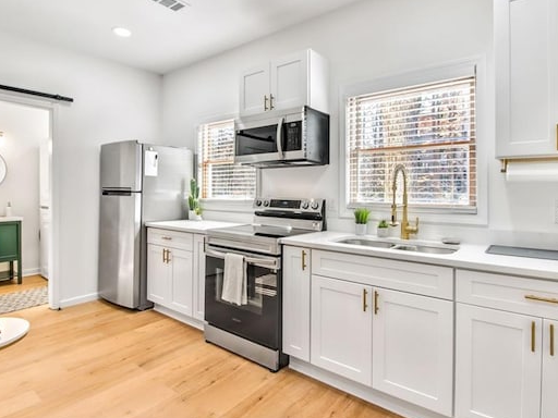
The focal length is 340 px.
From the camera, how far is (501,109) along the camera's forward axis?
1825 mm

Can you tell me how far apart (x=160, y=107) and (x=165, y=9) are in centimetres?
182

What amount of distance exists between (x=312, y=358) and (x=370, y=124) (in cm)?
180

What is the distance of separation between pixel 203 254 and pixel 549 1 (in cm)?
286

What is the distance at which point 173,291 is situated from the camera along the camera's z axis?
3.33m

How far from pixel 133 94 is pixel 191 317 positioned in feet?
9.34

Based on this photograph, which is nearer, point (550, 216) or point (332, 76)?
point (550, 216)

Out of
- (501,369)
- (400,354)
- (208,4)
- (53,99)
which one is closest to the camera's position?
(501,369)

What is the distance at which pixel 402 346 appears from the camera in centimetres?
187

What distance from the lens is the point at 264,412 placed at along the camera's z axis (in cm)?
199

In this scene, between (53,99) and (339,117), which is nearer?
(339,117)

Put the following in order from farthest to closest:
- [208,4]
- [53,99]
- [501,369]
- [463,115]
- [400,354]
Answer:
1. [53,99]
2. [208,4]
3. [463,115]
4. [400,354]
5. [501,369]

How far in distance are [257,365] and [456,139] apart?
6.98 feet

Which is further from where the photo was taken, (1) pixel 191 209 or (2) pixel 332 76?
(1) pixel 191 209

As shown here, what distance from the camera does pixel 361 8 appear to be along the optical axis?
8.86 feet

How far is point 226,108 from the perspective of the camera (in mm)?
3772

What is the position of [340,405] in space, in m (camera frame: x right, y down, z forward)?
(0.37, 1.18, 2.05)

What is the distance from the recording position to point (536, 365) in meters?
1.48

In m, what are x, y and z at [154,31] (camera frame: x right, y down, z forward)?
(-1.20, -1.72, 3.27)

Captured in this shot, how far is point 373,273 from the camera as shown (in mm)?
1980

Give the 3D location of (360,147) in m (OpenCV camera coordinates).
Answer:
(0.67, -0.50, 2.75)

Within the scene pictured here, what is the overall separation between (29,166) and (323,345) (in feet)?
17.1

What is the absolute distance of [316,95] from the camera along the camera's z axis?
2.72 metres
